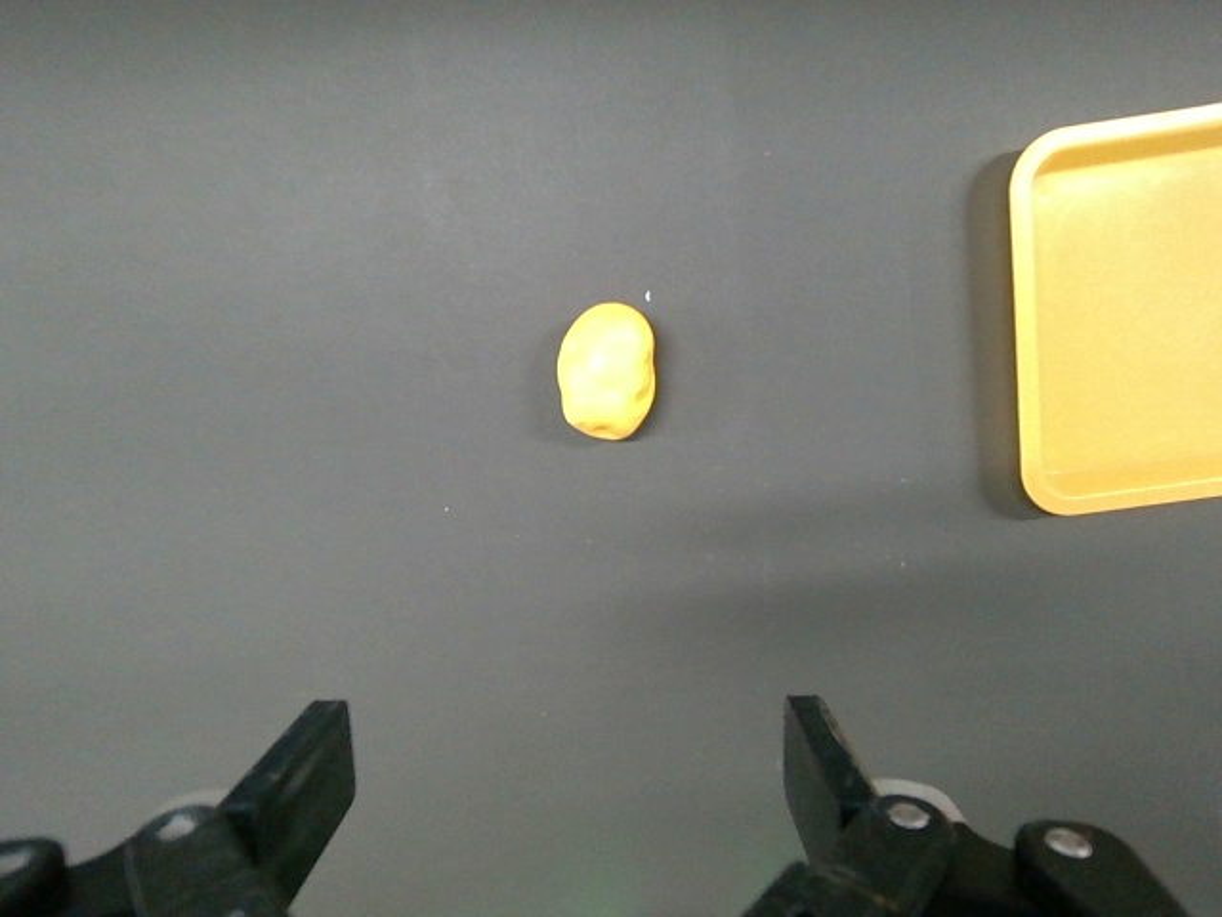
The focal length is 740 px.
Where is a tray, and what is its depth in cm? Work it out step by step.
Location: (1114, 199)
Edge pixels: (1116, 121), (1116, 509)
Size in pixels = 509 - 121 = 388 px
True size: about 26.2 cm
Distance = focal length * true size / size in pixels = 740 * 26.2 / 388 = 50.0 cm
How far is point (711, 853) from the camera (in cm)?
61.1
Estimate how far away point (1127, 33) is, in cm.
49.2
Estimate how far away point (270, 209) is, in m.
0.520
